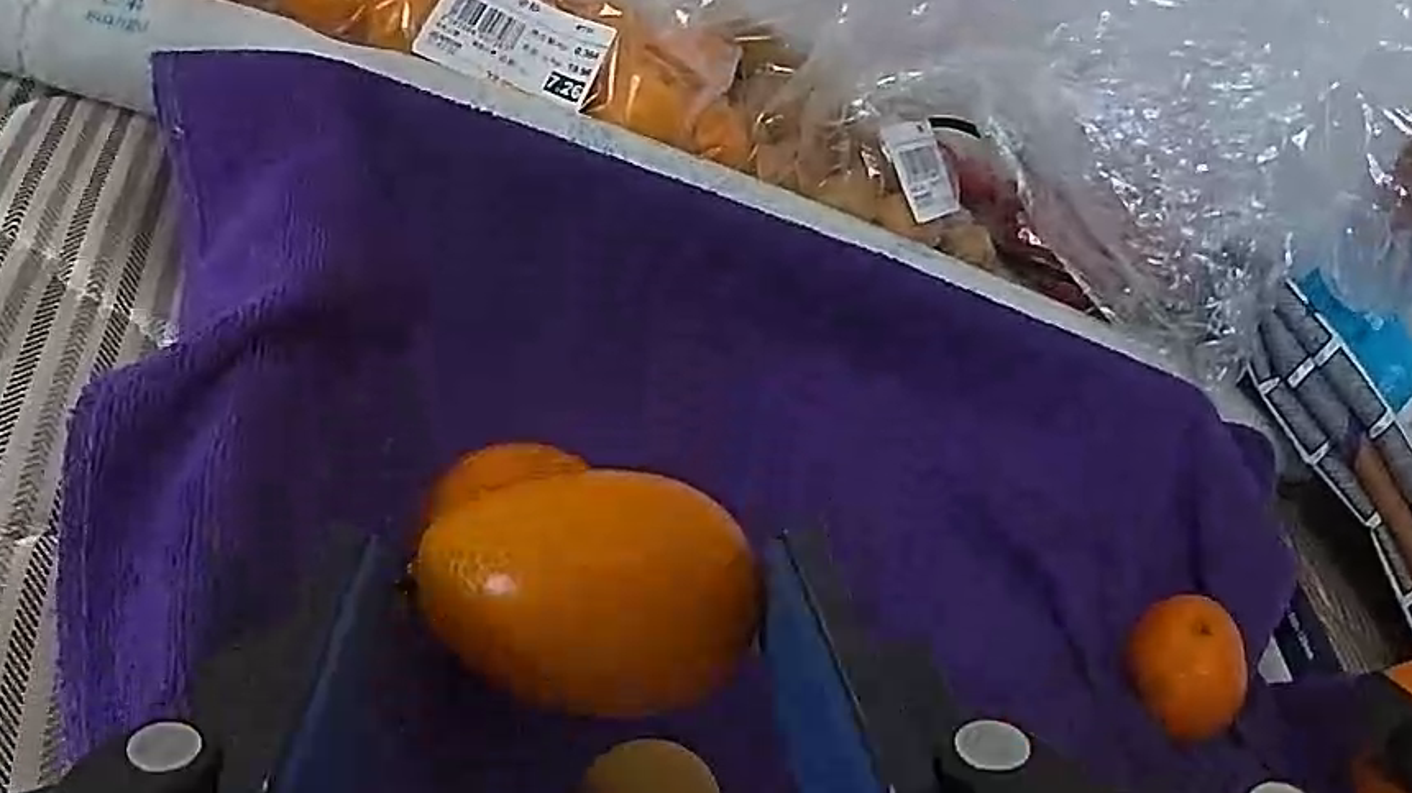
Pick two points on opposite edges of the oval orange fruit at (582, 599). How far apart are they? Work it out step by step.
Real size ≈ 3.0 cm
Edges: (556, 711), (614, 470)
Size in the image = √((614 − 556)² + (711 − 470)²) = 248 px
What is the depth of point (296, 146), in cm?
20.6
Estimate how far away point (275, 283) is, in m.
0.168
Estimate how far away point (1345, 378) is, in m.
0.347
